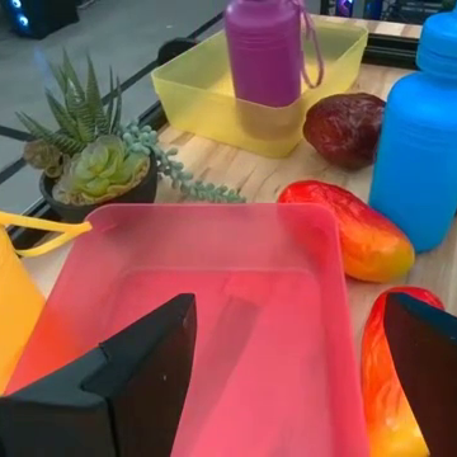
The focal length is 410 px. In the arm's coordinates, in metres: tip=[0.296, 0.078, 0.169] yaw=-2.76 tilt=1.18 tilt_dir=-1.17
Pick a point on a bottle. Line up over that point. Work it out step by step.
Bottle: pixel (264, 51)
Going straight down, the gripper lands: below the image
Error right in the image ~ -0.010 m
Error up in the image ~ 0.335 m
Image right, in the arm's axes = (cos(yaw), sin(yaw)) = (cos(-2.76), sin(-2.76)) = (-0.928, -0.372)
Image up, in the arm's axes = (-sin(yaw), cos(yaw)) = (0.372, -0.928)
Move = error right * image right + error up * image up = -0.010 * (-0.928, -0.372) + 0.335 * (0.372, -0.928) = (0.134, -0.307) m
Goal = tip + move = (0.296, 0.078) + (0.134, -0.307) = (0.430, -0.229) m
Distance to move = sqrt(0.134**2 + (-0.307)**2) = 0.335 m
Lined up before the move (within 0.02 m)? 0.335 >= 0.02, so no
